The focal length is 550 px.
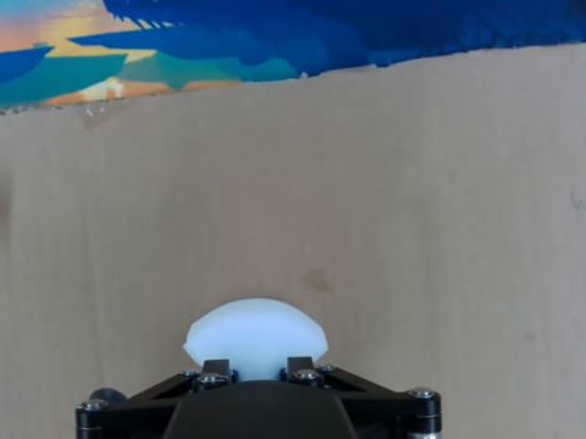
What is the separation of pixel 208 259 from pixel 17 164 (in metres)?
0.110

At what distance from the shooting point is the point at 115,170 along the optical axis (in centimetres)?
28.2

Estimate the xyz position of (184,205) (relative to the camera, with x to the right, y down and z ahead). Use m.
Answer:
(-0.056, -0.007, 0.283)

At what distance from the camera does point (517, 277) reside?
0.291m

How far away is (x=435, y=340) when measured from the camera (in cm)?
28.8

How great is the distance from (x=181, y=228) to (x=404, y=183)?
118mm

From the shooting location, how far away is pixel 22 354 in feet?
0.908

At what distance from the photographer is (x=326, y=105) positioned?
289mm

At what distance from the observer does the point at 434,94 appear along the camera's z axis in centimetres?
29.2

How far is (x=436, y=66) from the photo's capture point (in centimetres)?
29.2

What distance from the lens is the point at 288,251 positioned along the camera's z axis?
0.936ft

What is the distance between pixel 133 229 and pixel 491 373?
19.9cm

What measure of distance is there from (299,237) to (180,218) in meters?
0.063

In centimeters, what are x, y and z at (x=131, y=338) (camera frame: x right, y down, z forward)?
(-8.3, 6.1, 28.0)

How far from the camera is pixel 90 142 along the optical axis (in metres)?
0.281

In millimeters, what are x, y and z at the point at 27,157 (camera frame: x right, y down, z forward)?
(-137, -32, 279)

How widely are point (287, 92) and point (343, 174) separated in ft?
0.171

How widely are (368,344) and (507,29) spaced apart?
7.05 inches
